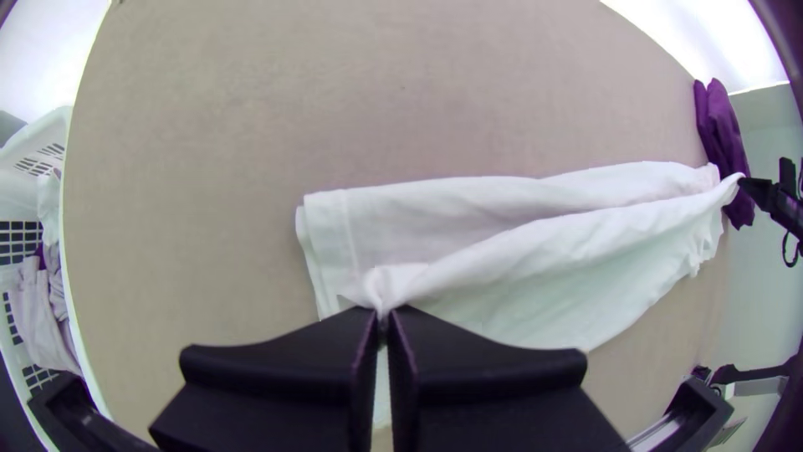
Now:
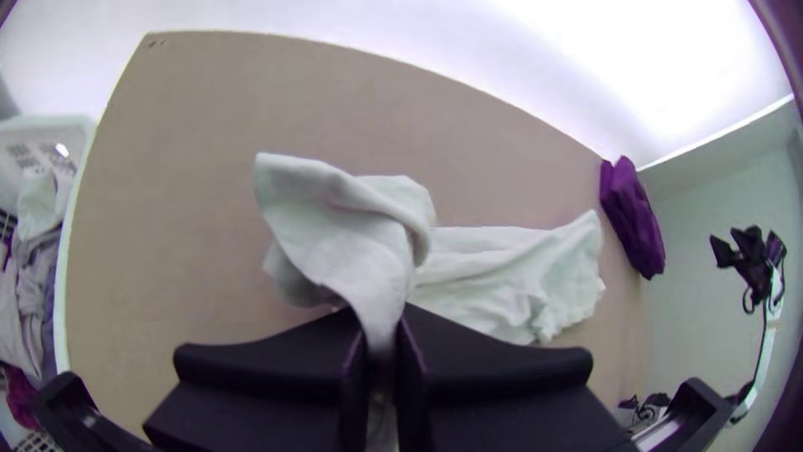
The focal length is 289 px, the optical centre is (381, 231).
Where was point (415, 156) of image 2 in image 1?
[490, 53]
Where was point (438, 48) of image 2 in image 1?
out of view
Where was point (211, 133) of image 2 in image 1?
[189, 70]
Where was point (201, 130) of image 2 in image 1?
[177, 70]
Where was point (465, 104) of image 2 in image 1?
out of view
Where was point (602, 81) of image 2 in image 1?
out of view
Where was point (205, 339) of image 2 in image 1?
[214, 341]
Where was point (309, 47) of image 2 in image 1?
out of view
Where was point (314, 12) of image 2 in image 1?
out of view
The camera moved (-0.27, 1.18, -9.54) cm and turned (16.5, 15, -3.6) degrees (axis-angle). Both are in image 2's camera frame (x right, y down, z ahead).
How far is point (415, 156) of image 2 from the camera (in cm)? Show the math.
Same point in image 1: (490, 53)
Lens distortion: too large to triangulate
Estimated depth ≈ 31.6 cm
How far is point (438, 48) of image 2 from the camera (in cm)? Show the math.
Same point in image 1: out of view, so can't triangulate
Estimated depth ≈ 38.6 cm
